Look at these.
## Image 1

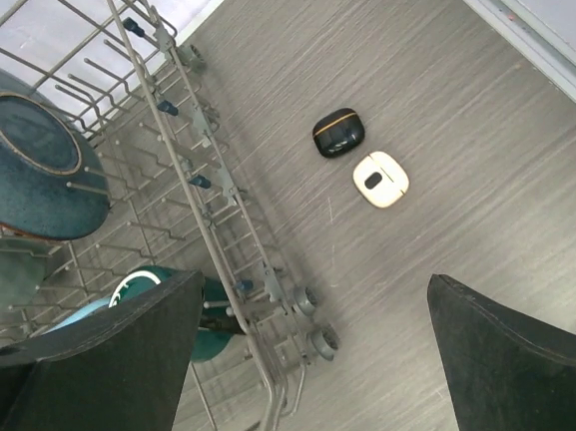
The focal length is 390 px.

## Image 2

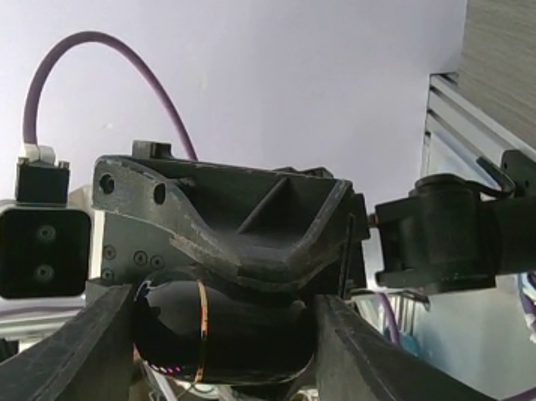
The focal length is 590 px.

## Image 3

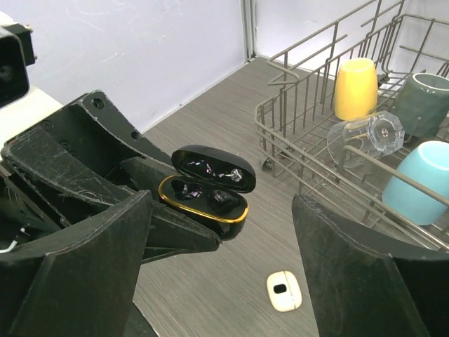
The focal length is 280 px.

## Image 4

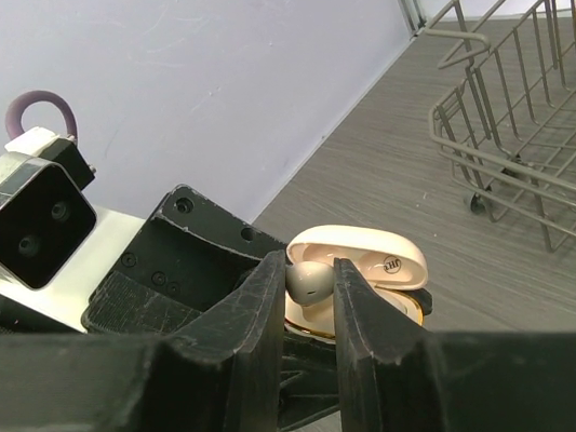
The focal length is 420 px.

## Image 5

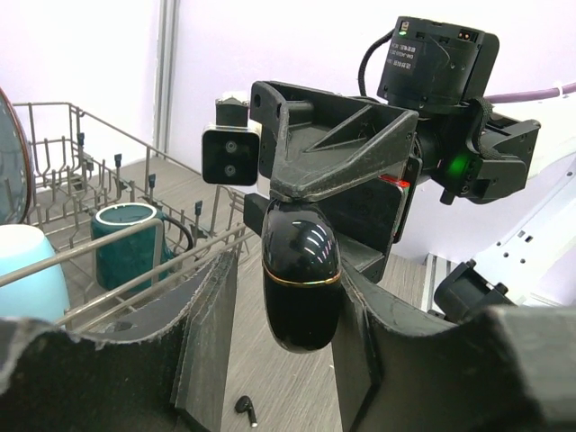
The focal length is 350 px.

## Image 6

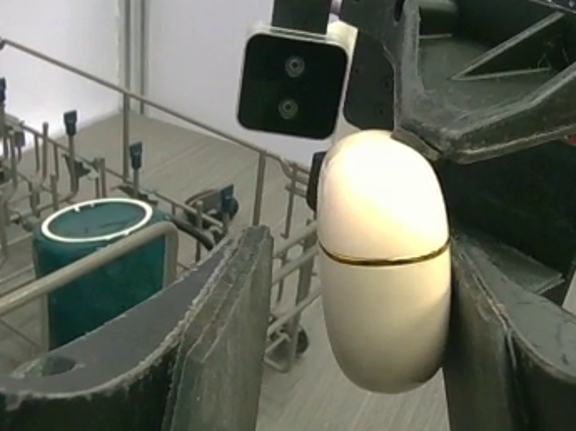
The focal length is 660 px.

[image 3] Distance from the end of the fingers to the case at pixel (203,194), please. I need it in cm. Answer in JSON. {"result_cm": 1.8}
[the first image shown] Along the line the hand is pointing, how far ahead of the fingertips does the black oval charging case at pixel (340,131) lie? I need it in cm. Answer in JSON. {"result_cm": 25.2}
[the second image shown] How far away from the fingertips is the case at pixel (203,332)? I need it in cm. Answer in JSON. {"result_cm": 2.0}
